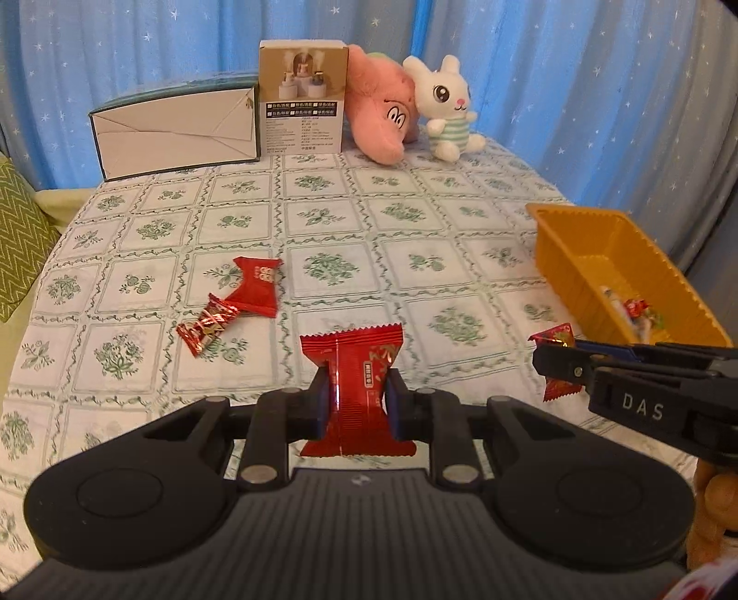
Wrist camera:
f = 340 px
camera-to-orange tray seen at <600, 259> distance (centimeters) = 41.0
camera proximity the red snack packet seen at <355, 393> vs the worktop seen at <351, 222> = red snack packet
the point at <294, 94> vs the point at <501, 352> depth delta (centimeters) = 16.9
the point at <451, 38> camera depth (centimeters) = 57.2
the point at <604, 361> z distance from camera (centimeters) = 12.8
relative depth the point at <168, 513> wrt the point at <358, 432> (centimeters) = -8.9
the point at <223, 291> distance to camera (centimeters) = 30.4
